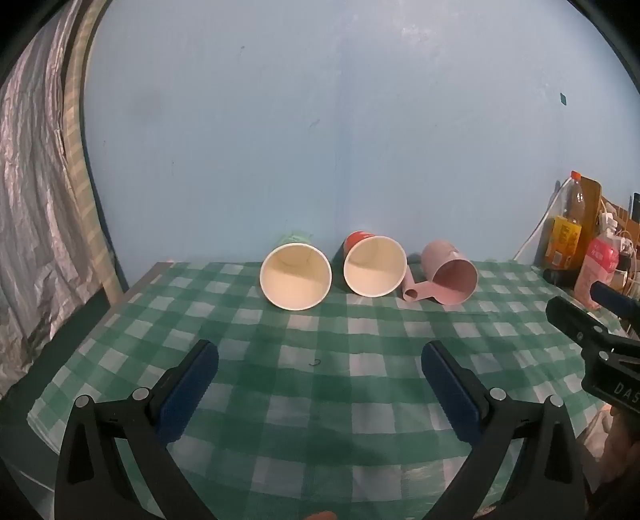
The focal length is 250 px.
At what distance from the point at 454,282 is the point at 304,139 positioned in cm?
32.2

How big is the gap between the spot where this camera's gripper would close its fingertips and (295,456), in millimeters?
103

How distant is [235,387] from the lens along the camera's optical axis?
195mm

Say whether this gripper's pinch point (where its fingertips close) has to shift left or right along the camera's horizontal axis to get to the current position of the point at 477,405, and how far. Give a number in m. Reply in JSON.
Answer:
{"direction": "right", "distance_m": 0.048}

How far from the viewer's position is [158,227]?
398mm

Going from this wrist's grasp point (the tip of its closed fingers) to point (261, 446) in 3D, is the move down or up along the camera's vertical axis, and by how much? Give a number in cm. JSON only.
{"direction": "down", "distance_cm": 9.8}

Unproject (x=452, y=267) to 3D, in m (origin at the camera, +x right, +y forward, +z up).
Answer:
(0.214, 0.350, 0.003)

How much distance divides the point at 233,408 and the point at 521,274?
571 mm

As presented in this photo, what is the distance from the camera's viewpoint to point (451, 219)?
0.41 metres

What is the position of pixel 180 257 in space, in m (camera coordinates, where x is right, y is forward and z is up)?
(-0.268, 0.428, 0.023)

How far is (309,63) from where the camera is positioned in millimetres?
286

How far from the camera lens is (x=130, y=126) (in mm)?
302

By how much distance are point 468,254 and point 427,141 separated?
24.5 centimetres

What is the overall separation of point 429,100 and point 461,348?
0.38 metres

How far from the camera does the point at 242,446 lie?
0.470ft

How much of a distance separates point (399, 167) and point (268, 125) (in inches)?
8.76

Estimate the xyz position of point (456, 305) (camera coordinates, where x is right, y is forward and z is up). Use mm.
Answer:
(204, 318, -53)

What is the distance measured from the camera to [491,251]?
1.444 ft

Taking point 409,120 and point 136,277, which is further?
point 136,277

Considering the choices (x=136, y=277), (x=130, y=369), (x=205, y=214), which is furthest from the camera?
(x=136, y=277)

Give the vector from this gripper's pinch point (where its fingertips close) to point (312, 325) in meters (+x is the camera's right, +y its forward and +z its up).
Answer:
(-0.006, 0.149, -0.031)

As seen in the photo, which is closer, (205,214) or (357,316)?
(357,316)

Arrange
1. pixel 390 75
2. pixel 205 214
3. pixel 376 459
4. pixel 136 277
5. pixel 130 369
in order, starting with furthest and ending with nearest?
pixel 136 277 → pixel 205 214 → pixel 390 75 → pixel 130 369 → pixel 376 459

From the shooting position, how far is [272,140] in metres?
0.34

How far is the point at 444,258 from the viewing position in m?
0.31

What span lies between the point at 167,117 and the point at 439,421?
0.56 m

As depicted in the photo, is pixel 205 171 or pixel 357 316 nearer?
pixel 357 316
